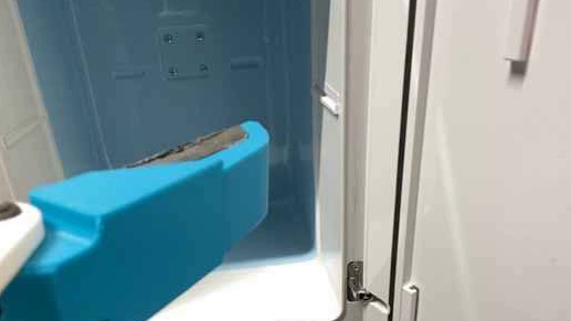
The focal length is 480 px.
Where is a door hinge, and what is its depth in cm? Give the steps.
Pixel: (353, 274)
Opposite edges: (360, 261), (360, 300)
Apparent span = 300 - 261 = 39 px
Physical span ~ 2.7 cm
Depth = focal length * physical span / apparent span = 480 * 2.7 / 39 = 33.2 cm
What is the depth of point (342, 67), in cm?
28.7
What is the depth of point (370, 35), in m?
0.27
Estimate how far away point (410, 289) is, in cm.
29.8
